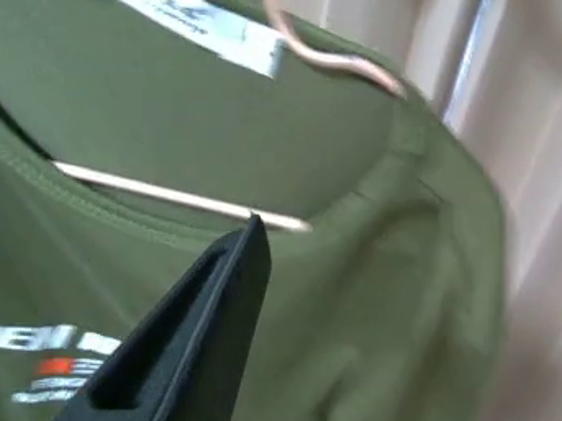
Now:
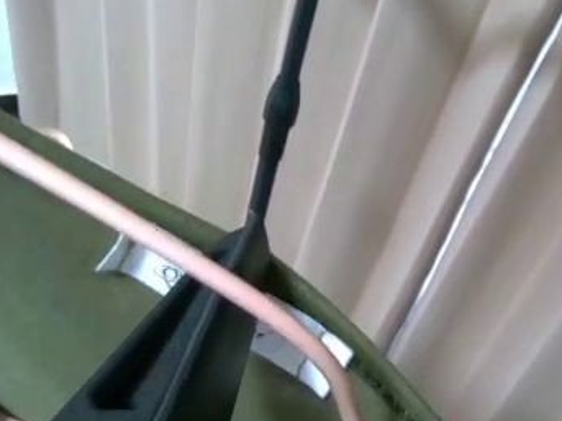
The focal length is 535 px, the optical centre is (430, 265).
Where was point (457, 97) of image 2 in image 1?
[420, 27]
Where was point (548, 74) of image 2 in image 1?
out of view
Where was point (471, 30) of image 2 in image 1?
out of view
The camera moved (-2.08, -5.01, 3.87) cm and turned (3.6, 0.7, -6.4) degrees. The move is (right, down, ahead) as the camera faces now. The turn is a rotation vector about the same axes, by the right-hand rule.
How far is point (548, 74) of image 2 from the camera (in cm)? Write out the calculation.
Match in image 1: out of view, so can't triangulate
Depth ≈ 53.9 cm
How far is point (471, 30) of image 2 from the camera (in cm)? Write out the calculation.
Match in image 1: out of view, so can't triangulate
Depth ≈ 54.6 cm
